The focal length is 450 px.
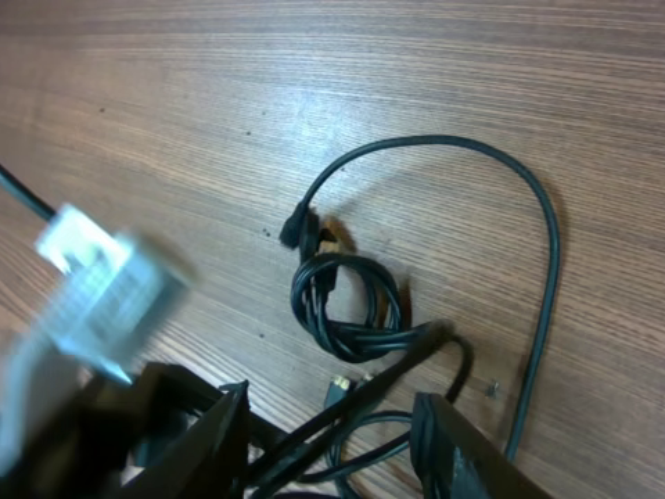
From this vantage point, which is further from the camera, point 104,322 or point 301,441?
point 301,441

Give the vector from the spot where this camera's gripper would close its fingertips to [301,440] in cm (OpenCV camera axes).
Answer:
(-1.6, 5.8, 12.3)

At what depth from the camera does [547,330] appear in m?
0.260

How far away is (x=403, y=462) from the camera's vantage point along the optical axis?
29.6cm

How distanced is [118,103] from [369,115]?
0.932ft

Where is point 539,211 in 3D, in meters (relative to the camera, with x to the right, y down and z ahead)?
(0.124, -0.023, 0.267)

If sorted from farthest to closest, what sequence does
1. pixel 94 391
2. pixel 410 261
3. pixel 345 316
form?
pixel 345 316 > pixel 410 261 > pixel 94 391

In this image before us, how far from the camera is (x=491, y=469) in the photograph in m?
0.062

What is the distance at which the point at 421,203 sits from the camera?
301 mm

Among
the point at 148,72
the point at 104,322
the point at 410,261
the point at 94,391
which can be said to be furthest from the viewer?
the point at 148,72

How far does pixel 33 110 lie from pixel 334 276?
0.454 m

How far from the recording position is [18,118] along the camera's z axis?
1.787 feet

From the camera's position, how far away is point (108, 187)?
17.95 inches

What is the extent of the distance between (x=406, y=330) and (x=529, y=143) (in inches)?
5.50

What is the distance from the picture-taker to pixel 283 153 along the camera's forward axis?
0.357 m

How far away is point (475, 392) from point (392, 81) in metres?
0.216

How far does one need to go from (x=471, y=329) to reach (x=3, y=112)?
0.617 metres

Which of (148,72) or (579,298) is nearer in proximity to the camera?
(579,298)

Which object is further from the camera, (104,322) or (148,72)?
(148,72)

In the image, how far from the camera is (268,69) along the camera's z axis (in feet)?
1.212

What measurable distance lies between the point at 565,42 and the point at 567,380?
0.653 ft

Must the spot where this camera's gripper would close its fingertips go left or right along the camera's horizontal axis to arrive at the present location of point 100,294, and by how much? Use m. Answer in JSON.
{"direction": "left", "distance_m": 0.070}

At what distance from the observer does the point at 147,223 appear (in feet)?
1.395

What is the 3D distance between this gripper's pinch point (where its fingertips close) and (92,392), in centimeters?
12.1

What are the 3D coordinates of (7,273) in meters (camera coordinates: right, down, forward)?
(-0.388, 0.029, 0.536)

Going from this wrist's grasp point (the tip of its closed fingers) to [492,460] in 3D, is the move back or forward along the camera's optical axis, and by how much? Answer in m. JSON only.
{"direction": "back", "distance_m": 0.030}

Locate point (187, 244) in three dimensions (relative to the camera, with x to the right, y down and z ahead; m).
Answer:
(-0.128, -0.004, 0.399)
